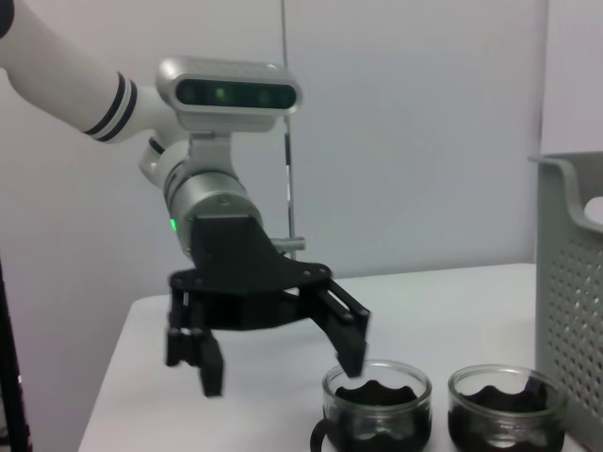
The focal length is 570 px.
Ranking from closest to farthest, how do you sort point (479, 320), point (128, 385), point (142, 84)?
point (128, 385) → point (479, 320) → point (142, 84)

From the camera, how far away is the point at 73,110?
1.529 ft

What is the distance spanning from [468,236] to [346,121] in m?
0.260

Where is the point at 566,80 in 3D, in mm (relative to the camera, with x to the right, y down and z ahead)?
(352, -200, 781)

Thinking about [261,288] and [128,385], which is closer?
[261,288]

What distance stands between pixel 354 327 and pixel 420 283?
18.77 inches

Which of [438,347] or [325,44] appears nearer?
[438,347]

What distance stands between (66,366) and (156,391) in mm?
376

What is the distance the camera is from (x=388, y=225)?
850 millimetres

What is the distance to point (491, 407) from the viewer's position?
422 mm

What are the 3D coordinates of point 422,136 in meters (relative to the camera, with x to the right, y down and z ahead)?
(0.166, -0.132, 0.825)

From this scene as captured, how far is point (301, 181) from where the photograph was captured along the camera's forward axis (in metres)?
0.816

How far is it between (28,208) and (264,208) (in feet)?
1.034

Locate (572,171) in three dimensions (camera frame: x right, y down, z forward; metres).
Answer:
(0.176, -0.037, 0.382)

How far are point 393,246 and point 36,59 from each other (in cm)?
56.4

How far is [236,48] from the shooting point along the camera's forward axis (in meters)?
0.762

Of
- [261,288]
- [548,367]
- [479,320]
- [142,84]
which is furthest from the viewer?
[142,84]

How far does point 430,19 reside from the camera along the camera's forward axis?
0.789 m

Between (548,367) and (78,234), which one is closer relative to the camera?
(548,367)

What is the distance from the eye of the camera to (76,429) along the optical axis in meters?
0.856

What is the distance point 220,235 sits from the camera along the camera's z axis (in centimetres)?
37.4

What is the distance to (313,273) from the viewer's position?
35.9 cm

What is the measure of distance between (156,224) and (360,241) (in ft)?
0.968
